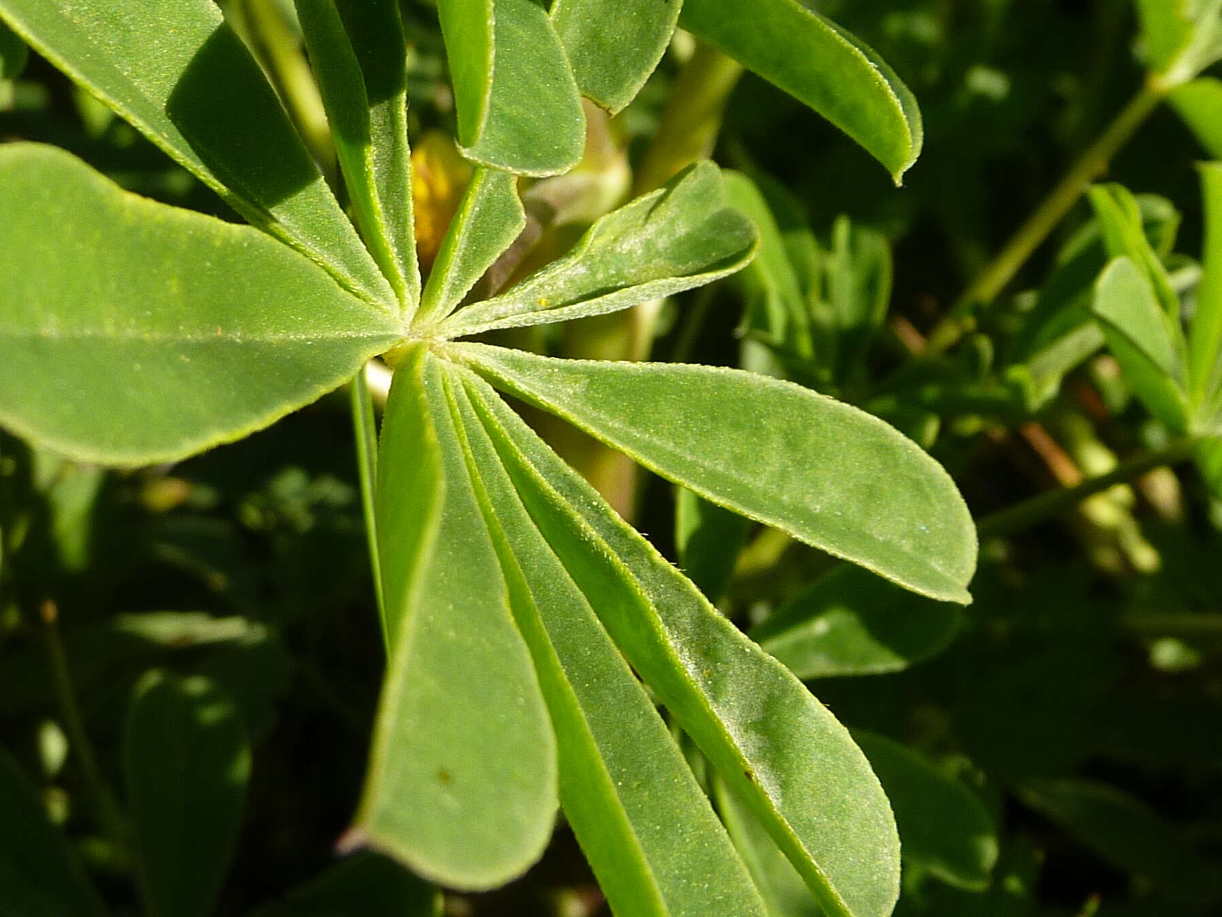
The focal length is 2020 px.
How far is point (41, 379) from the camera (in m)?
0.112
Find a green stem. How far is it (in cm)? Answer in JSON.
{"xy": [369, 478], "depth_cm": 13.1}
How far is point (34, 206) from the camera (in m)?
0.116
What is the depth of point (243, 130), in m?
0.140
